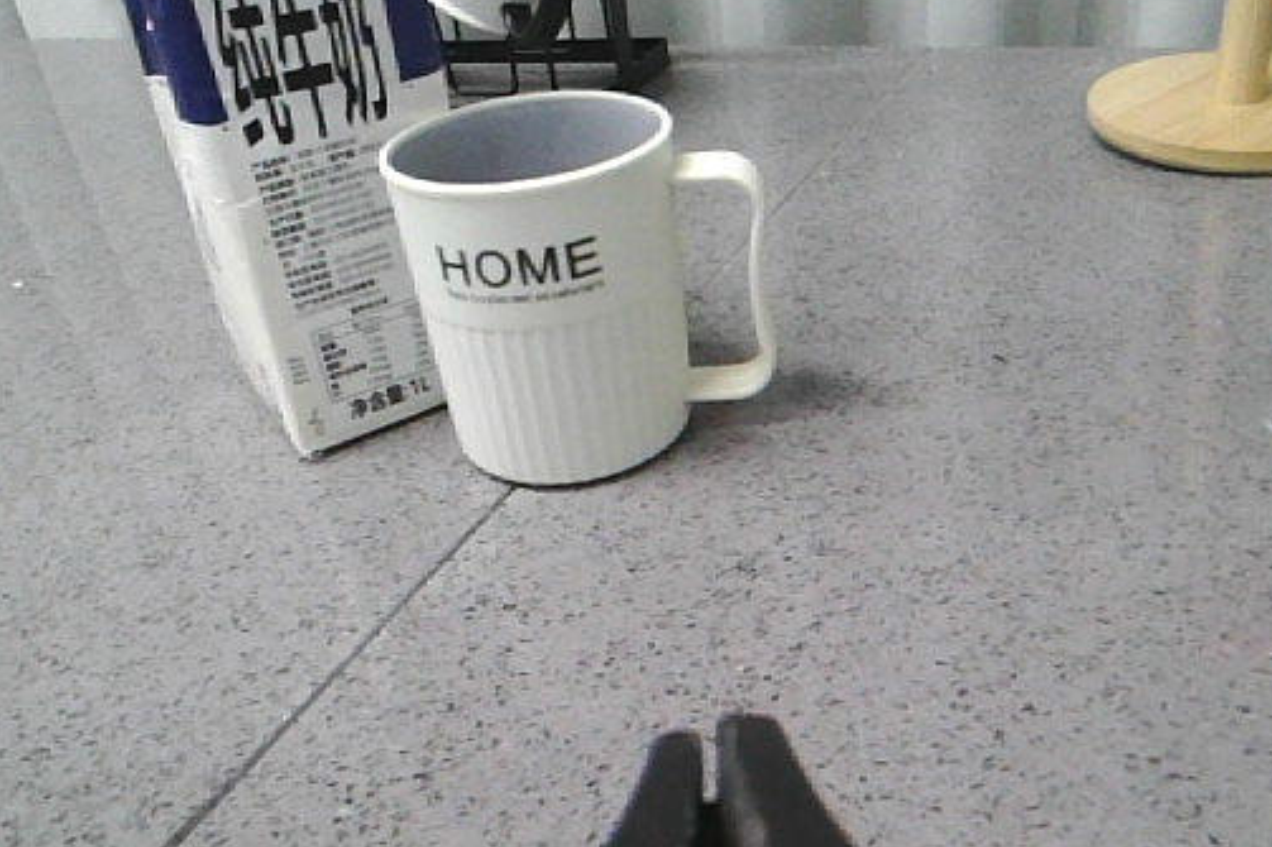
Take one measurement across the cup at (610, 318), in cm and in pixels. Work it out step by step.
Actual span ~ 11.4 cm
Edge pixels: (547, 94), (650, 456)
Span in pixels = sqrt((650 - 547)**2 + (456 - 94)**2) = 376 px
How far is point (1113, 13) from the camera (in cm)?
71.2
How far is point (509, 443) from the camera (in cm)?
37.1
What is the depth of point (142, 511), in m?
0.390
